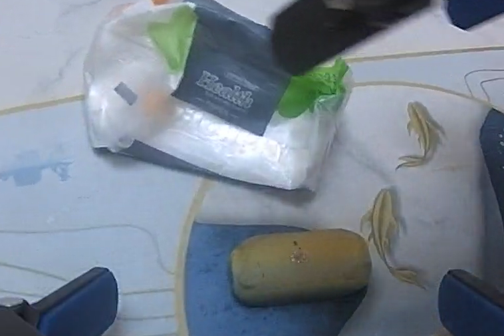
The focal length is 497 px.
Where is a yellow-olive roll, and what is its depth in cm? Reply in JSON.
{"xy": [300, 266], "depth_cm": 16.9}
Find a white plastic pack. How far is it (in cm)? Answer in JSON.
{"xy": [212, 110], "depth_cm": 20.4}
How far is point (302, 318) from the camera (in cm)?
17.5
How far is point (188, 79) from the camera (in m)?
0.198
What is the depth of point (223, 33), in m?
0.188
